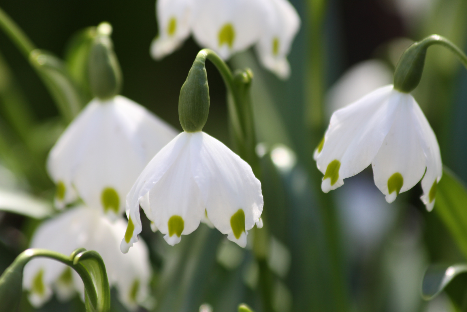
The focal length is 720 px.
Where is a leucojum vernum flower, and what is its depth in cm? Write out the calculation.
Pixel: (195, 180)
Endpoints: (189, 233), (203, 63)
Size in the image = √((203 − 189)² + (233 − 63)²) = 171 px
Real size ≈ 2.7 cm
Depth = focal length × real size / size in the image = 720 × 2.7 / 171 = 11.4 cm
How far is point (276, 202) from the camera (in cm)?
16.8
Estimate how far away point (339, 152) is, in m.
0.12
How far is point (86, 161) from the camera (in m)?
0.13
